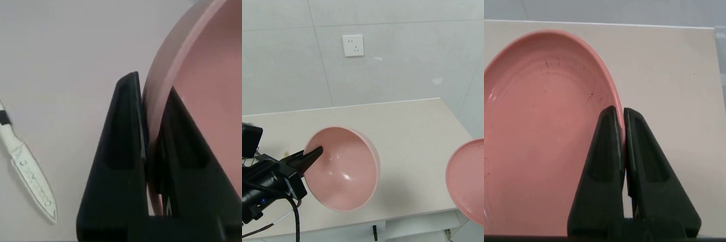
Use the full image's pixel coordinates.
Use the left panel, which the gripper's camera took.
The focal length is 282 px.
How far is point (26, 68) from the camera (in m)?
0.49
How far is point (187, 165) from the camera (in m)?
0.08
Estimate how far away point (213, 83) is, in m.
0.15
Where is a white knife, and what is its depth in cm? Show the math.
Pixel: (21, 158)
Edges: (13, 165), (32, 154)
Span in pixels = √((32 − 13)² + (165 − 154)²) = 22 px
Real span ≈ 2.7 cm
Distance = focal length × real span ÷ span in pixels = 282 × 2.7 ÷ 22 = 34.6 cm
